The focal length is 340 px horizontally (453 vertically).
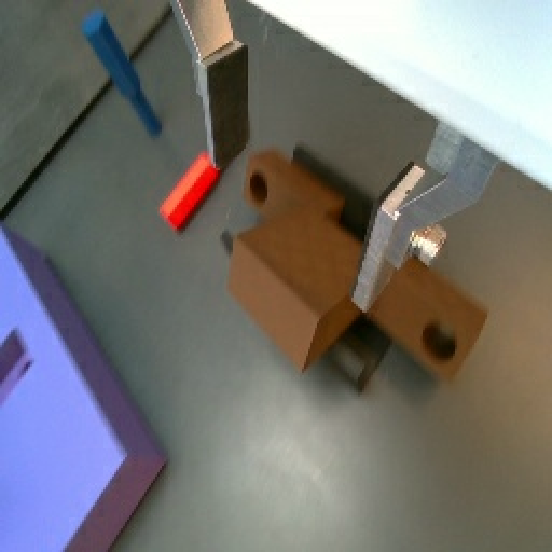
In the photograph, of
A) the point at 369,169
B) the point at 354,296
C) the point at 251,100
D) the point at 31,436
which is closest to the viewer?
the point at 354,296

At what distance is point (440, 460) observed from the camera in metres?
0.212

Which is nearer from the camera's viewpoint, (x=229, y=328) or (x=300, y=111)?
(x=229, y=328)

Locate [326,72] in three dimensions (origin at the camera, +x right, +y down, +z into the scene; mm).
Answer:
(57, -154, 335)

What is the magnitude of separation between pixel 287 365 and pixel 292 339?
3.20 inches

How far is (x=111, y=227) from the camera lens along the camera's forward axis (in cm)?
34.1

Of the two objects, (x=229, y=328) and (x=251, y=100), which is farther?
(x=251, y=100)

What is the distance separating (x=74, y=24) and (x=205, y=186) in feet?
0.784

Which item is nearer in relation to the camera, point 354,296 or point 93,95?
point 354,296

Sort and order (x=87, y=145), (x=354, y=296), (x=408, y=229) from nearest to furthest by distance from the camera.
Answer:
(x=408, y=229), (x=354, y=296), (x=87, y=145)

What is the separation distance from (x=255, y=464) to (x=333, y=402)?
6.4 cm

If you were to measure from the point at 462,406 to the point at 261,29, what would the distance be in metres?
0.344

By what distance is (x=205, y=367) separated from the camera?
10.63 inches

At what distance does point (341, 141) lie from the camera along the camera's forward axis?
0.305m

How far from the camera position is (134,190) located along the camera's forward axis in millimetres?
349

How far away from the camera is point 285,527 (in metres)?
0.221

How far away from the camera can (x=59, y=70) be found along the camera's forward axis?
0.385 meters

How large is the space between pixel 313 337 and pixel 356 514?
10.7 centimetres

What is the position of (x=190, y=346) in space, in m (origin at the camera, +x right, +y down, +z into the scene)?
(-0.065, 0.042, 0.279)

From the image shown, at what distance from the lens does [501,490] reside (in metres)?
0.200

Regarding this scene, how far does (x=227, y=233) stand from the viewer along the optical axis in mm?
245

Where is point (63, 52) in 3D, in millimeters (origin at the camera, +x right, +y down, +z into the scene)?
(-237, -195, 385)

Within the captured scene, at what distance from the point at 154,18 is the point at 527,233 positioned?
1.423 ft
